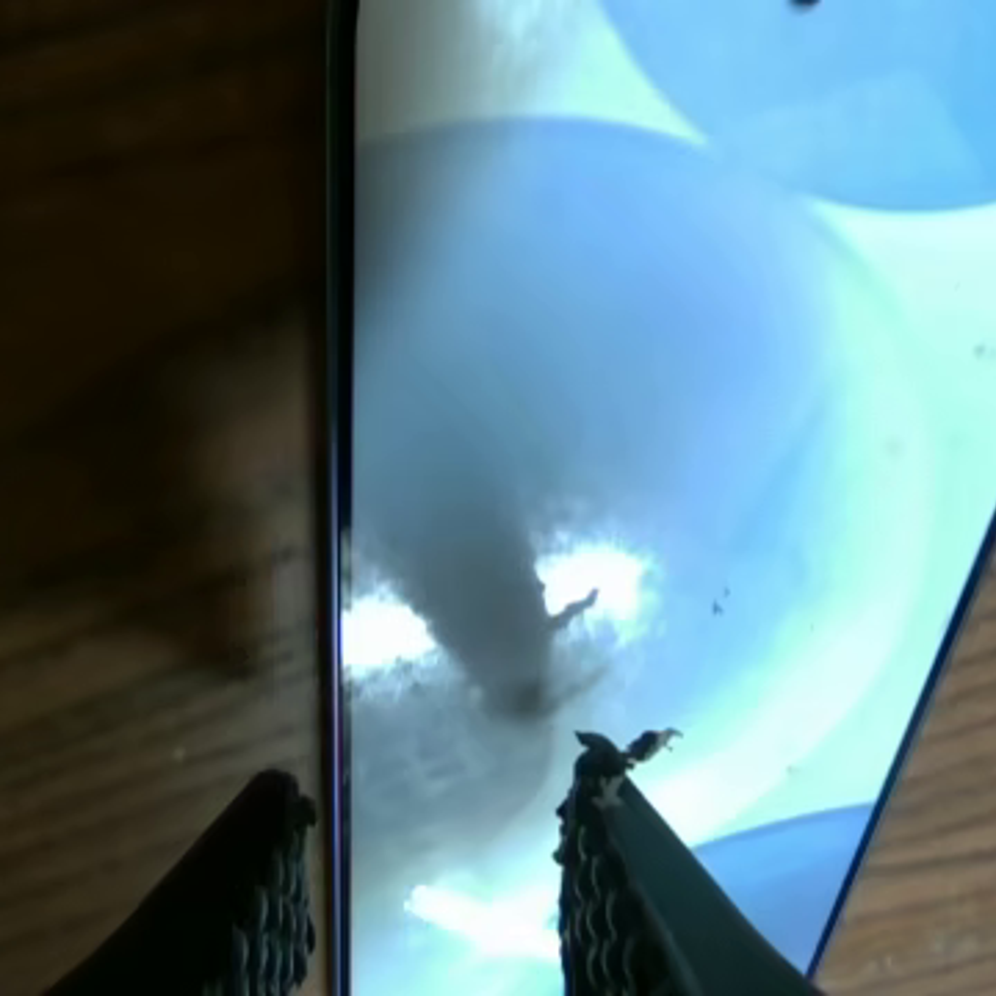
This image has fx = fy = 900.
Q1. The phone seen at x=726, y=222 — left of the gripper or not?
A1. Nope

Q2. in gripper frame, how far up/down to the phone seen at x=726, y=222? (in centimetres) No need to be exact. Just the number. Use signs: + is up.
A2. 6

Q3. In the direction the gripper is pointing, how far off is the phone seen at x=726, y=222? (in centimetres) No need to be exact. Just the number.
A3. 2

